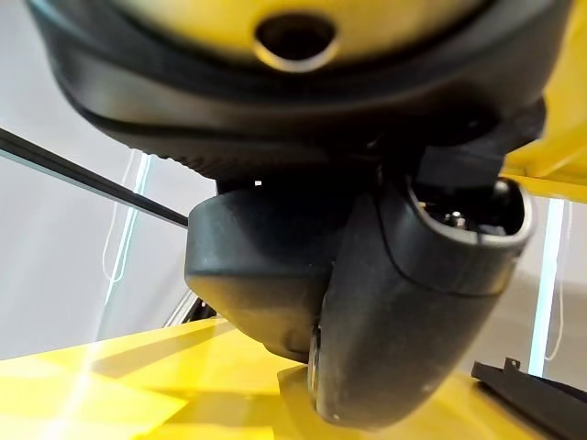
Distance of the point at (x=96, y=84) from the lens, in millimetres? The camera sees the point at (x=96, y=84) at a depth of 53 millimetres.
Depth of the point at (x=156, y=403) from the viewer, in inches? The depth of the point at (x=156, y=403) is 5.3 inches.
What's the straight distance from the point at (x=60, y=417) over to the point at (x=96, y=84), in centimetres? Between the point at (x=60, y=417) and the point at (x=96, y=84), the distance is 14.6 centimetres.
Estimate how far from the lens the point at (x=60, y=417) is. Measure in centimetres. Looking through the camera, the point at (x=60, y=417) is about 12.1 centimetres away.
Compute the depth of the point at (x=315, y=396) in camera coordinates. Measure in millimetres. The camera sees the point at (x=315, y=396) at a depth of 92 millimetres.
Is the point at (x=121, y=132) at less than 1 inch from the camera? no
